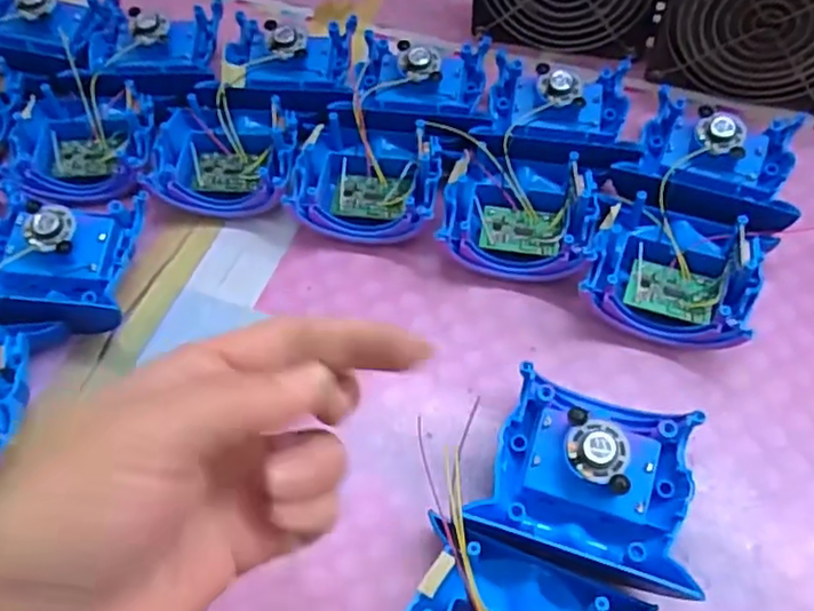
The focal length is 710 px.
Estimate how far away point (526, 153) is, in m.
0.397
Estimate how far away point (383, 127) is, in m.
0.416
